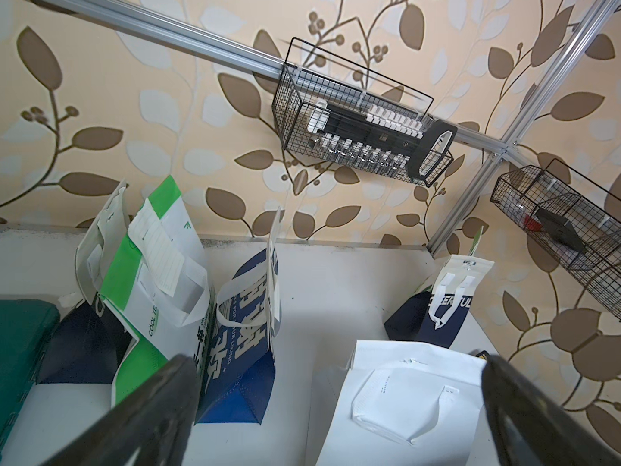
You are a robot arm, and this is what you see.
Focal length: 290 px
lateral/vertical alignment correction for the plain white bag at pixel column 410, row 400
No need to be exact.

Right by 0.10 metres, down by 0.33 metres.

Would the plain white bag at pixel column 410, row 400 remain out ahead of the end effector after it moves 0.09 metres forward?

Yes.

